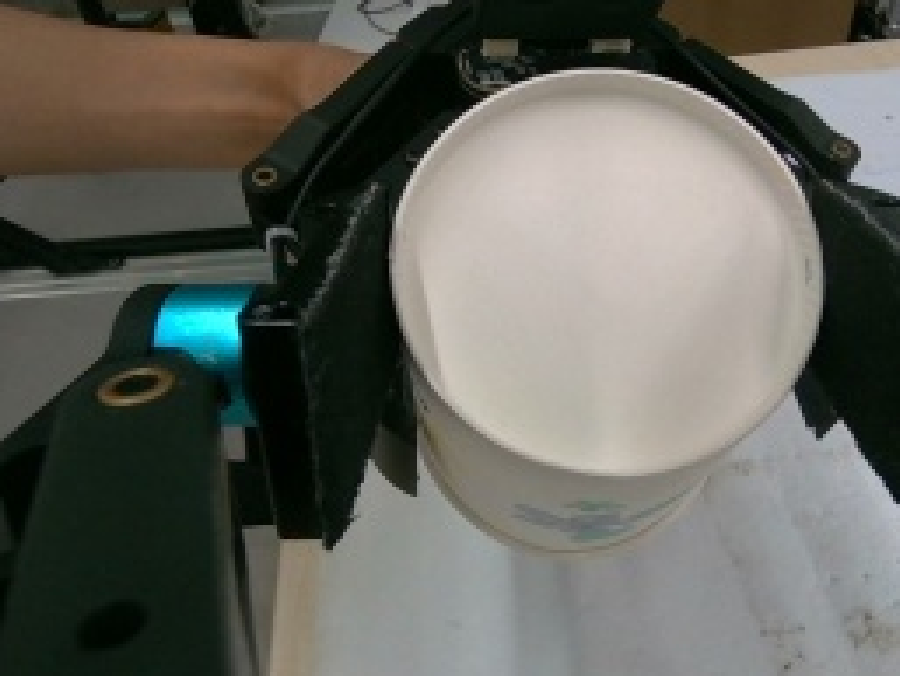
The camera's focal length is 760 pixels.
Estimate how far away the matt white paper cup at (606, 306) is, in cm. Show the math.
Real span ~ 5.3 cm
Edges: (406, 344), (819, 267)
Span in the image = sqrt((819 - 406)**2 + (344 - 267)**2) = 420 px
Distance = focal length * real span / span in the image = 760 * 5.3 / 420 = 9.6 cm
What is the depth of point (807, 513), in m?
0.27
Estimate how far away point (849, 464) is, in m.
0.29
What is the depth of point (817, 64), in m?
0.58
